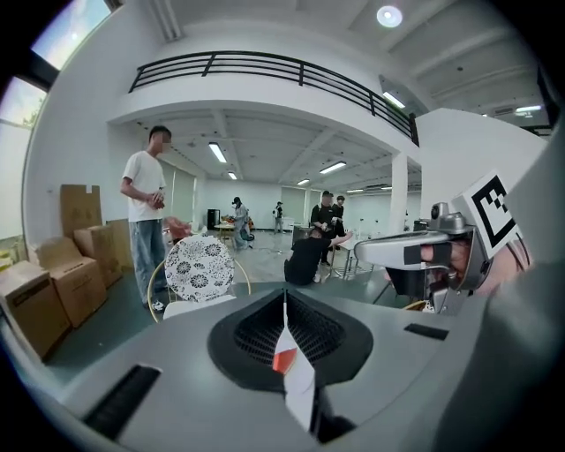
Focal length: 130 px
Prompt: Estimate depth: pixel (x=301, y=252).
(a) 1.56m (b) 0.74m (c) 1.08m
Response: a

Prompt: Give me the range from the camera to pixel (x=283, y=277).
(a) 3.48m (b) 0.99m (c) 2.29m (d) 1.50m
Response: c

Prompt: Depth to pixel (x=301, y=257), please.
(a) 7.02m (b) 1.56m (c) 3.31m
Response: b

Prompt: Figure out whether pixel (x=218, y=219) or pixel (x=213, y=256) is nearer the camera.
(a) pixel (x=218, y=219) (b) pixel (x=213, y=256)
Response: b

Prompt: Estimate how far from the lens pixel (x=361, y=153) is.
(a) 2.84m (b) 5.20m
Response: a

Prompt: Estimate how far pixel (x=301, y=252) lies from pixel (x=213, y=256) in the physical scene.
(a) 4.80m (b) 1.05m (c) 10.27m (d) 2.25m
Response: b

Prompt: Tell me the distance from the viewpoint to pixel (x=343, y=163).
(a) 1.86m (b) 3.03m
Response: b

